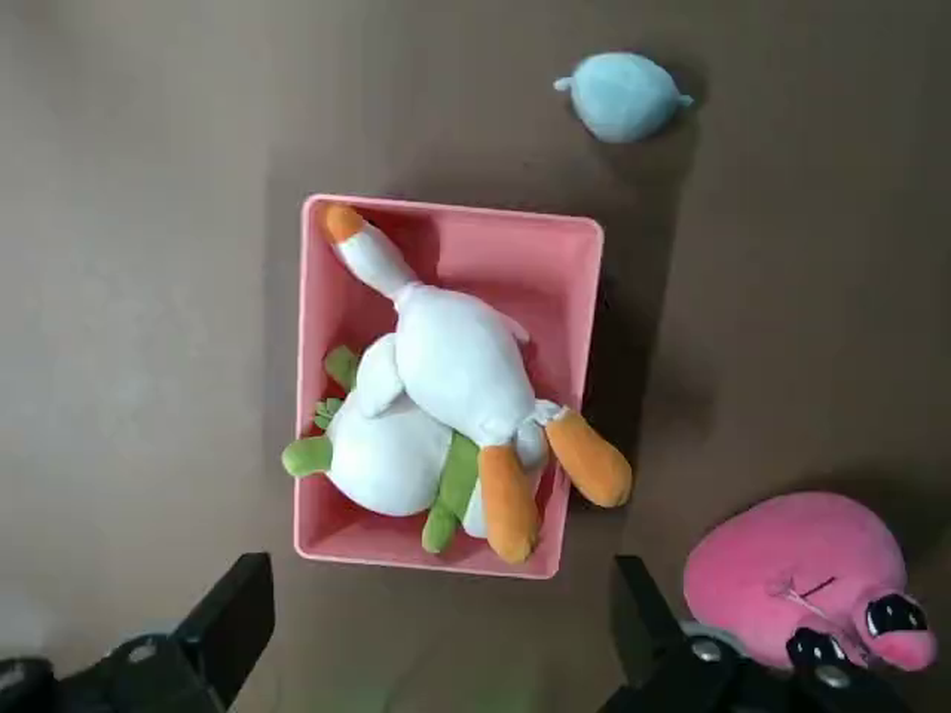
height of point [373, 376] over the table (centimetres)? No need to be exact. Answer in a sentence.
Its height is 9 centimetres.
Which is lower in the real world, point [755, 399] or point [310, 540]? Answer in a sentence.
It's point [755, 399].
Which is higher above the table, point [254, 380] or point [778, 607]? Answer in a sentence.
It's point [778, 607].
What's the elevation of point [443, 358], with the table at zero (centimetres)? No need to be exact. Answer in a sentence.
Its height is 12 centimetres.
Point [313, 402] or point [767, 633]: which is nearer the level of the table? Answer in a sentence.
Point [313, 402] is lower.
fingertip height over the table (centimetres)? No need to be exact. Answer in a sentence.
The tips are 43 centimetres up.
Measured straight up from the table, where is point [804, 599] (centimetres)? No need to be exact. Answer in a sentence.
Its height is 13 centimetres.
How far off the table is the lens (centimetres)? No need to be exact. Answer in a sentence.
It's 57 centimetres up.
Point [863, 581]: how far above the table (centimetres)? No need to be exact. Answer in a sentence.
It's 13 centimetres up.
